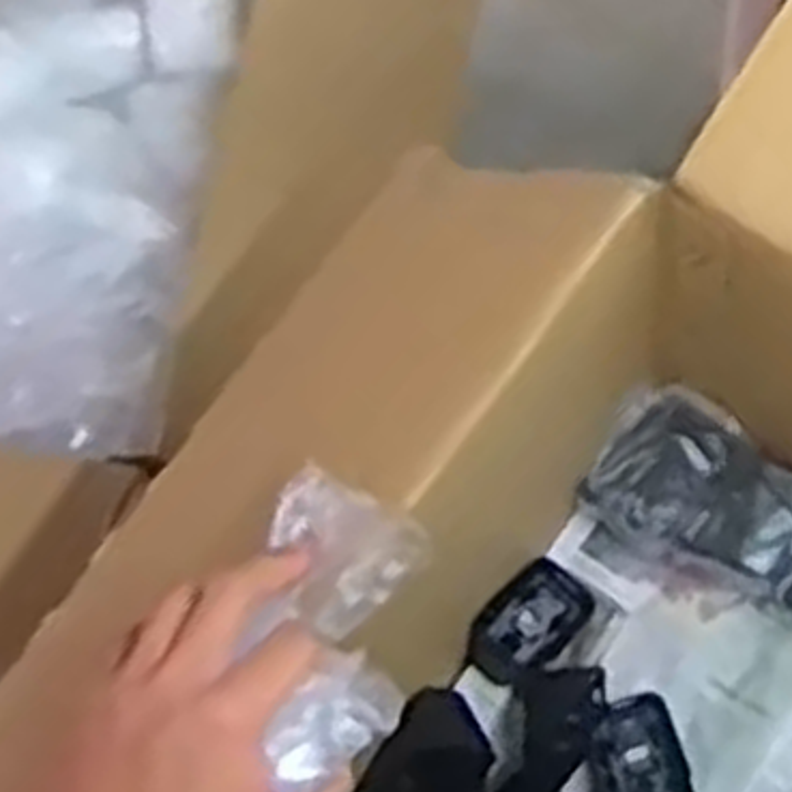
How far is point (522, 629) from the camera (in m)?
0.938
